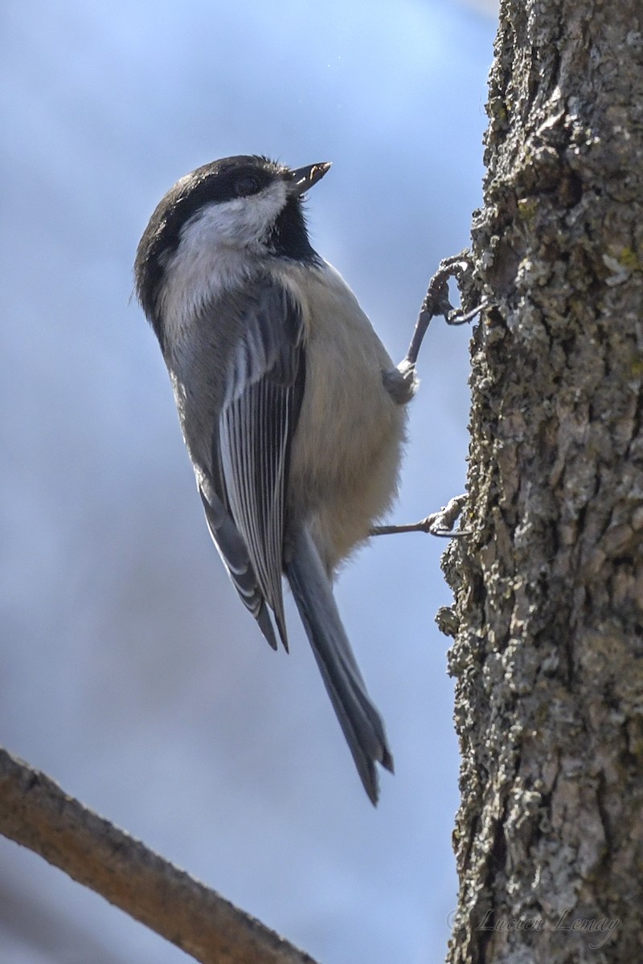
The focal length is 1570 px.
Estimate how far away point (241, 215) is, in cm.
29.3
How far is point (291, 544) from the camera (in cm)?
26.5
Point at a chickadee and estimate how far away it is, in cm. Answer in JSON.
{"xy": [279, 402], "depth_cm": 27.2}
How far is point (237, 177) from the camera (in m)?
0.296
